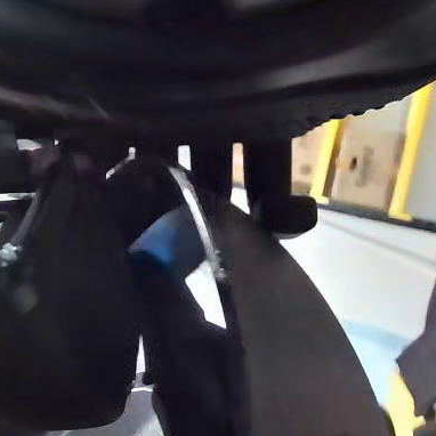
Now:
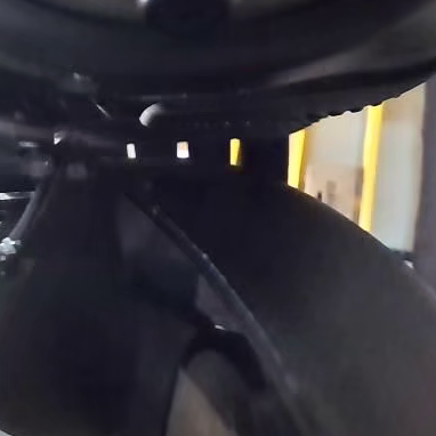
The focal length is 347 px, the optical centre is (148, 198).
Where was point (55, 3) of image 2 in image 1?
on the gripper
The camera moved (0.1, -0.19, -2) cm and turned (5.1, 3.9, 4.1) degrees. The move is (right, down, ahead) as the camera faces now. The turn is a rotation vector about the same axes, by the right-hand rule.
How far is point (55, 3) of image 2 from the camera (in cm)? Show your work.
Match in image 1: it moves with the camera, so can't triangulate
Depth ≈ 4.4 cm
